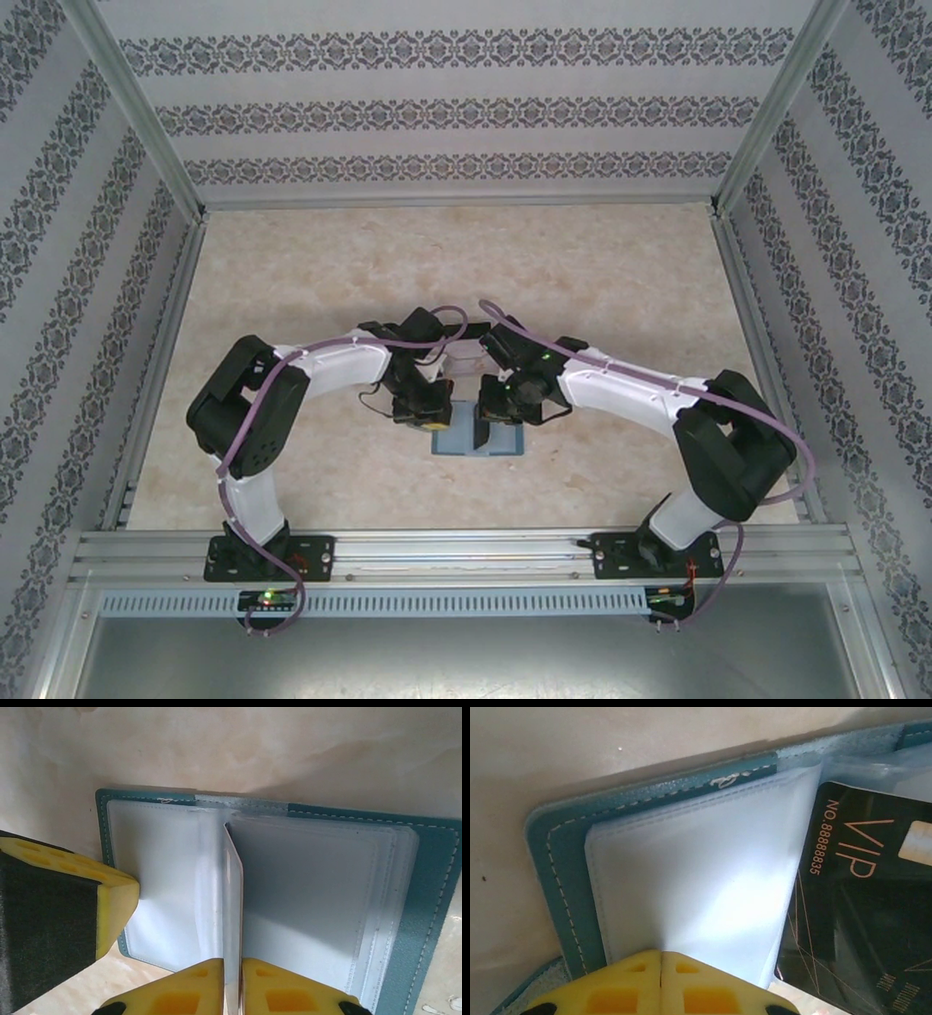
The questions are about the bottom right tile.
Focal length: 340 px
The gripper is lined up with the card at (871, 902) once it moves 6 cm to the right and 2 cm up.
